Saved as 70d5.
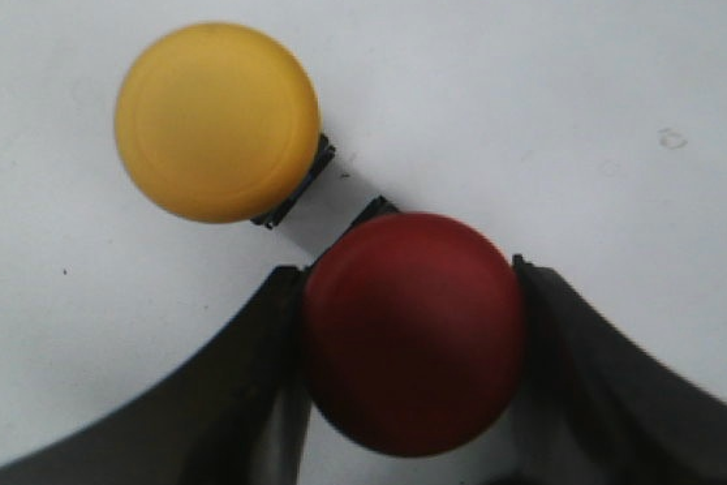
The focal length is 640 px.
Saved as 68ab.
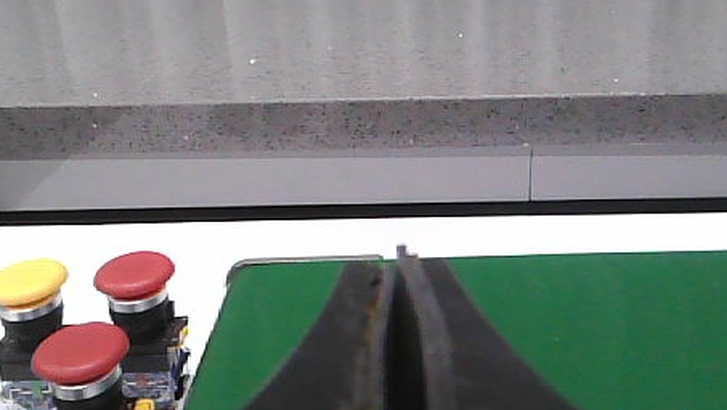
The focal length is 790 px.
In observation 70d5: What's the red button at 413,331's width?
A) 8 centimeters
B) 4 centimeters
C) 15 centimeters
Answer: B) 4 centimeters
